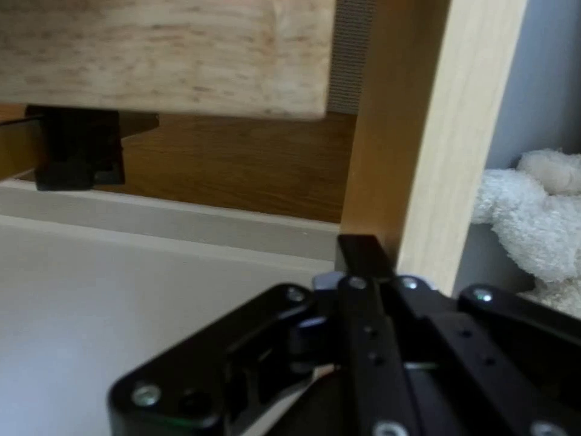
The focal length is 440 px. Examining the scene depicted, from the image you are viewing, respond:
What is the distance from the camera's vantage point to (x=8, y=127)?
0.467 feet

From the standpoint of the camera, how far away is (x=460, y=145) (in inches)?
5.49

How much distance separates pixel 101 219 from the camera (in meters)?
0.744

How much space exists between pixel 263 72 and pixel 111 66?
38 millimetres

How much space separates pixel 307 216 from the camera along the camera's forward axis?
0.847 m

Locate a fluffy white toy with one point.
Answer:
(573, 236)

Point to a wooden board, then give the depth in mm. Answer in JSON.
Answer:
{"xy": [149, 54], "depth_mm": 110}

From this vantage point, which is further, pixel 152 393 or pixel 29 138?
pixel 29 138

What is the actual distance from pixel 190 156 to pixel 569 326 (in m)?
0.764

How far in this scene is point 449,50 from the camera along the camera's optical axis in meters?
0.131

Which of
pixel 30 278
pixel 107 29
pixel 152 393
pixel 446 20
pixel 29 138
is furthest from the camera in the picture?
pixel 30 278

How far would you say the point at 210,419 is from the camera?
3.39 inches

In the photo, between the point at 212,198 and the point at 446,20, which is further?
the point at 212,198

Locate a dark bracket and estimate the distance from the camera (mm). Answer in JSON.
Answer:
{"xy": [76, 148], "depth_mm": 170}

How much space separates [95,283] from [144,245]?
4.35 inches

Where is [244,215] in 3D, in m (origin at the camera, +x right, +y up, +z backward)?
(-0.087, 0.005, -0.830)

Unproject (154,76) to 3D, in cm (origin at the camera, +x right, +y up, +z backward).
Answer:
(-3.5, 3.6, -11.1)

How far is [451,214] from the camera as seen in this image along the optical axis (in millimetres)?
146

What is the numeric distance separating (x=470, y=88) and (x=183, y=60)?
0.084 m

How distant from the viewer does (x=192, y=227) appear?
766mm
